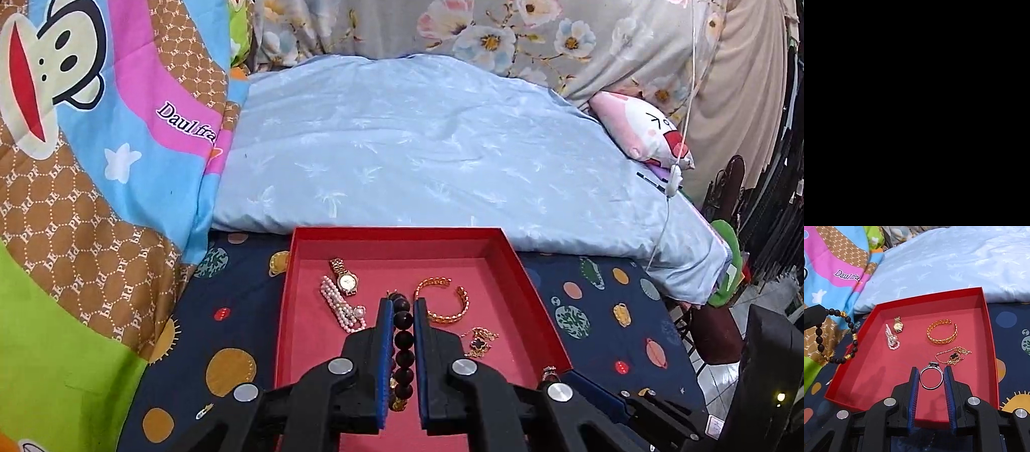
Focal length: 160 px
Which is closer to where the photo was taken from, the surface at 950,233 or the surface at 845,381? -> the surface at 845,381
Please report the distance between the lens and the surface at 965,279. -> approximately 32.6 cm
I want to know how far the surface at 1000,311 is from the camera. -> approximately 27.0 cm
How far is the surface at 950,233 located from the surface at 965,279? -> approximately 61.4 cm
depth from camera for the surface at 955,264 -> approximately 40.3 cm
